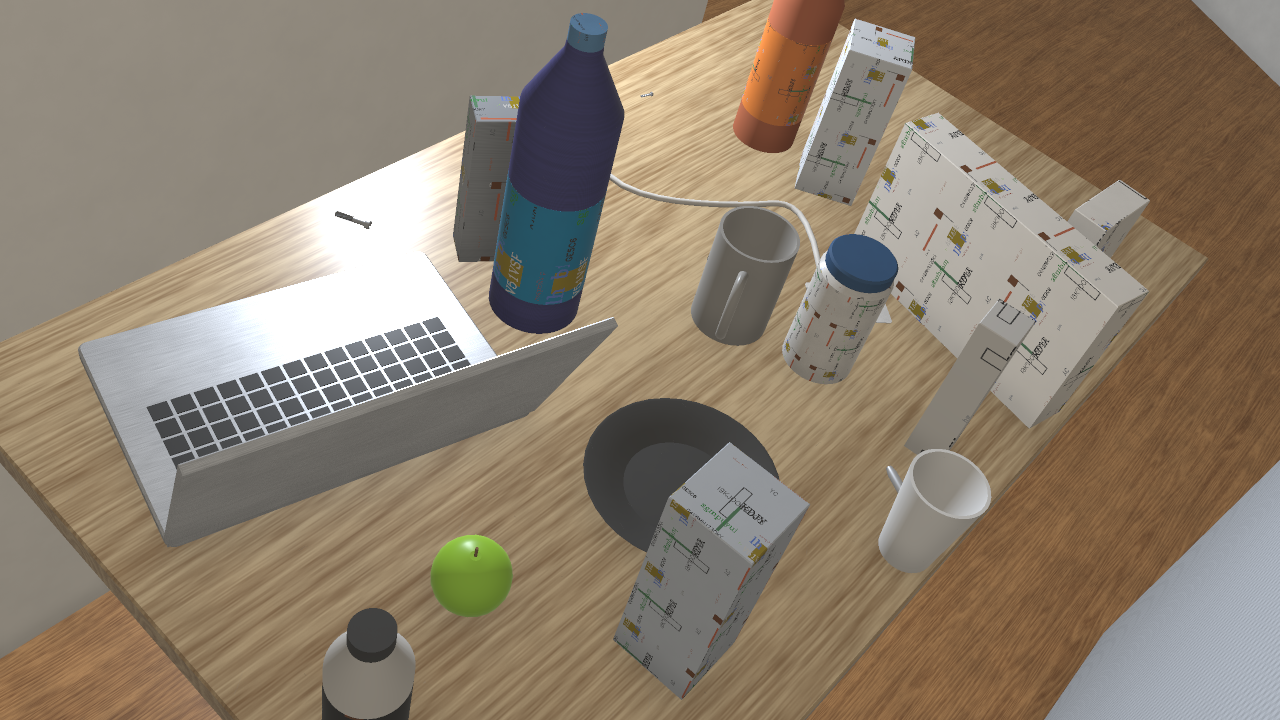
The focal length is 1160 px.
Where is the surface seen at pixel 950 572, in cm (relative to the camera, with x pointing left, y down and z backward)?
(-49.4, 33.8, -183.8)

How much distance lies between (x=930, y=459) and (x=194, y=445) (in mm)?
603

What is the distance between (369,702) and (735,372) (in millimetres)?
522

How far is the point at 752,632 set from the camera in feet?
3.054

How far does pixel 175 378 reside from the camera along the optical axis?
0.964 meters

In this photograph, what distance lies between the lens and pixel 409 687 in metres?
0.732

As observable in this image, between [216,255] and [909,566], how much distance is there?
691mm

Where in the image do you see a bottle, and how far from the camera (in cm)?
(556, 183), 96.5 cm

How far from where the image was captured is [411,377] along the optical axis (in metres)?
1.017

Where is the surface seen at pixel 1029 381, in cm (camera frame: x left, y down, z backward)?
(-38.2, 2.1, -113.2)

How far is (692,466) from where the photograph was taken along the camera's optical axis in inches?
40.41

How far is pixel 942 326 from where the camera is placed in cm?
120.1

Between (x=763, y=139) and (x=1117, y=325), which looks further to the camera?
(x=763, y=139)

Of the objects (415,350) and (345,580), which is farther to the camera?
(415,350)

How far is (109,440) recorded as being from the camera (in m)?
0.925

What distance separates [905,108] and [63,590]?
1.235 metres

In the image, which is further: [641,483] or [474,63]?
[474,63]

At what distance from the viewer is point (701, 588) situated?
78.7cm
